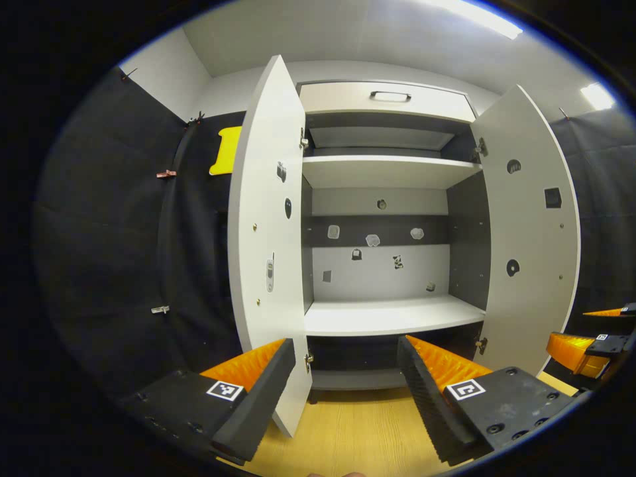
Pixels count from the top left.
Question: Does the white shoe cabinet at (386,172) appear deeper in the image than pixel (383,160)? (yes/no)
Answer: Yes.

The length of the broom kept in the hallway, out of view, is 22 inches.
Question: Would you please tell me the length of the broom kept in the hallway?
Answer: The broom kept in the hallway is 22 inches long.

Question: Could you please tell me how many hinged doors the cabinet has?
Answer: The cabinet has two hinged doors.

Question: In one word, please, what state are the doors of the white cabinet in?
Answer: Open

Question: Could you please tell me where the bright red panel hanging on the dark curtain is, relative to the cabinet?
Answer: It's yellow, left of the cabinet.

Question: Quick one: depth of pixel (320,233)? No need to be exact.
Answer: 76cm.

